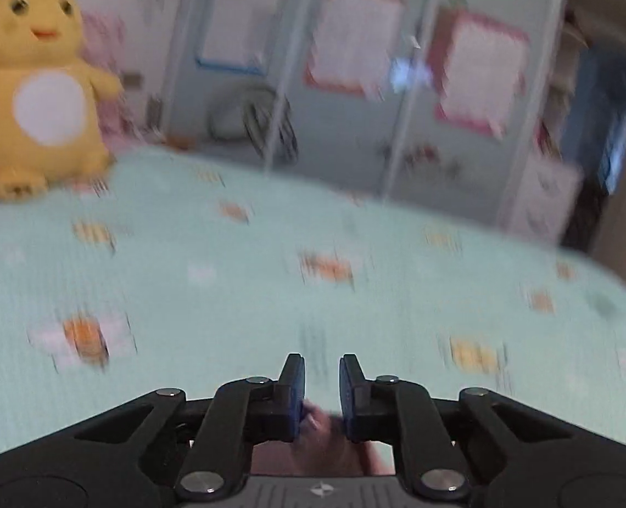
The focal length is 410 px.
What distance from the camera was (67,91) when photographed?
868 mm

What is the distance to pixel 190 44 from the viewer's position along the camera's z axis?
2.054m

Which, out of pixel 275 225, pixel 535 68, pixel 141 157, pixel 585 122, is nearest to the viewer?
pixel 275 225

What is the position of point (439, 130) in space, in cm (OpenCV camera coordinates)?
(67.0, -66.3, 204.8)

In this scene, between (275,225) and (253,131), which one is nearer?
(275,225)

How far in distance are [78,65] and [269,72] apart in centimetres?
131.7

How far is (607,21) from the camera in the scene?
1958mm

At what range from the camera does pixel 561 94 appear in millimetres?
2166

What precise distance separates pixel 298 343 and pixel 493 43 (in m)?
2.027

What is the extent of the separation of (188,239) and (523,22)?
6.818ft

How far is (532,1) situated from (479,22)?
1.201 feet

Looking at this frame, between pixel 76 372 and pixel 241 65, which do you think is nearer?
pixel 76 372

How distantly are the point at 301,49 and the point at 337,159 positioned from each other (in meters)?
0.648

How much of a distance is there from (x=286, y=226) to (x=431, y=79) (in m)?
1.472

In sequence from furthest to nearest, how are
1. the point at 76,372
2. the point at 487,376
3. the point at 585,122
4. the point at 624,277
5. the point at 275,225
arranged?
the point at 585,122 → the point at 624,277 → the point at 275,225 → the point at 487,376 → the point at 76,372

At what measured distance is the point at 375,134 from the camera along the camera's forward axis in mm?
2120

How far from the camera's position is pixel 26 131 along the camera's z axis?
76.9cm

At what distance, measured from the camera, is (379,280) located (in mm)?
802

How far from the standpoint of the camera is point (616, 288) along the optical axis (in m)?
1.091

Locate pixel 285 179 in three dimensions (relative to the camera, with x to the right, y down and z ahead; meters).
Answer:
(-0.093, -0.255, 1.375)

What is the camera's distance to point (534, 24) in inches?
68.03

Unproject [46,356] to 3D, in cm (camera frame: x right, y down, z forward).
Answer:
(-32.4, 12.1, 40.8)
